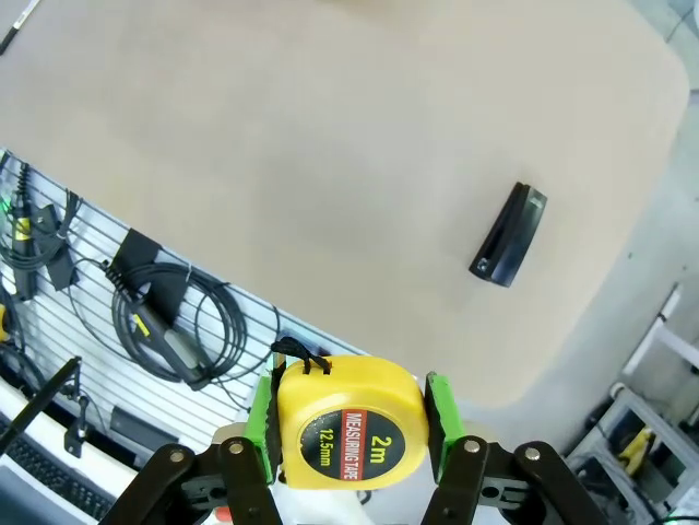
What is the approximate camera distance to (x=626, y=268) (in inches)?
54.38

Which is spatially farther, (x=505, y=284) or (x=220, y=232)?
(x=220, y=232)

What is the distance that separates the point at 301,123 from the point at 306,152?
33mm

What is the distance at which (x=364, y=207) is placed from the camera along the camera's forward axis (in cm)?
42.8

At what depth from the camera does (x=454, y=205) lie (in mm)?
429

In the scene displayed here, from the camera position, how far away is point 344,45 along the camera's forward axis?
377 millimetres

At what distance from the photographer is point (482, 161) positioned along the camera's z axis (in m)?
0.416

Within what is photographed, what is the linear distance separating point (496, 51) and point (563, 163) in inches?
6.03

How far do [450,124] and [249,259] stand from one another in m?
0.271

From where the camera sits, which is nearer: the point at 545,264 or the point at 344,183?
the point at 344,183

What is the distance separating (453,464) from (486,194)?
1.266 feet

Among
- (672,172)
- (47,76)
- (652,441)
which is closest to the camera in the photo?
(47,76)

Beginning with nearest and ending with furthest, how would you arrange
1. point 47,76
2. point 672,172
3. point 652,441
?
point 47,76
point 672,172
point 652,441

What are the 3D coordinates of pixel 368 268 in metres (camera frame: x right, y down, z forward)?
(0.022, -0.003, 0.449)

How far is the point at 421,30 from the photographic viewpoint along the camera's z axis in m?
0.372

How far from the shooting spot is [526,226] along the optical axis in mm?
396

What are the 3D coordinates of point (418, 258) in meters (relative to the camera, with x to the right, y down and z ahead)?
(0.079, -0.014, 0.447)

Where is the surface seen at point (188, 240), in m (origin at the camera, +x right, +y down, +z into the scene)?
(-0.187, -0.036, 0.434)

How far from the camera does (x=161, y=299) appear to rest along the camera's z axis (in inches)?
23.36

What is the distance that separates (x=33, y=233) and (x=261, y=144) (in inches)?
19.54

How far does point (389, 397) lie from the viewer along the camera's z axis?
0.121m

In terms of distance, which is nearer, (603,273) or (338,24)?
(338,24)

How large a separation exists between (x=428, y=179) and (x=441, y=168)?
0.019 meters
